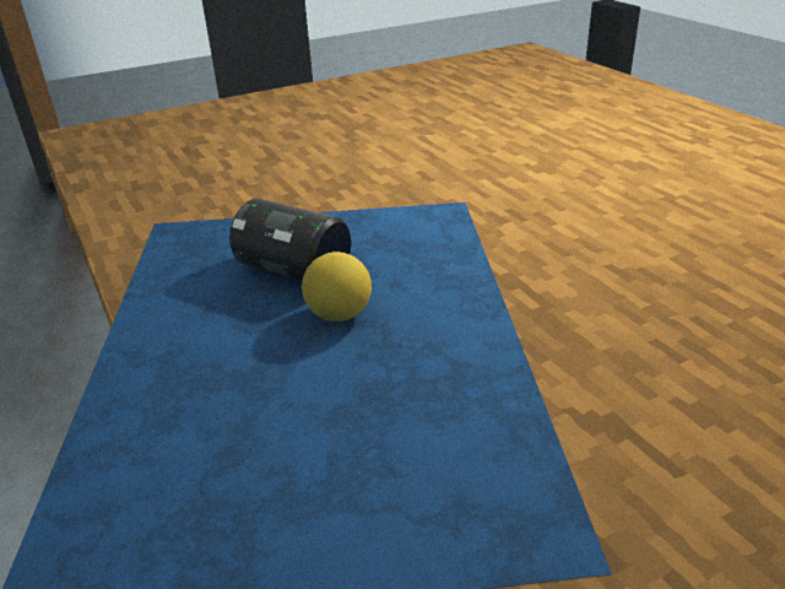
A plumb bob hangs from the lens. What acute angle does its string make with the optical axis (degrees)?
56°
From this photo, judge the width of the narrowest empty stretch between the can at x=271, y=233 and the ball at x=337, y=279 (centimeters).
0.4 cm
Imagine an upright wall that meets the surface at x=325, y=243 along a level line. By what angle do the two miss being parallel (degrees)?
1°
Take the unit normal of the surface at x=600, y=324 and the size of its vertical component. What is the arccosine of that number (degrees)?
0°
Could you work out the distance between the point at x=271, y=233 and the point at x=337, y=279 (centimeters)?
11.1 cm
